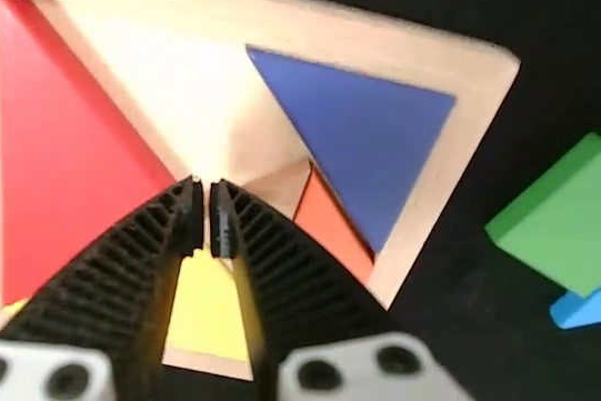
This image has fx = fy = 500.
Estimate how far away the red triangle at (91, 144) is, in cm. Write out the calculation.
Real span ≈ 3.7 cm
Endpoints: (1, 146), (144, 143)
Apparent span = √((144 − 1)² + (146 − 143)²) = 143 px
Distance from the camera = focal length × real span / apparent span = 500 × 3.7 / 143 = 12.9 cm
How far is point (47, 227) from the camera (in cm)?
14.4
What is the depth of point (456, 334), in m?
0.162
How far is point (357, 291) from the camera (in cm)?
9.3
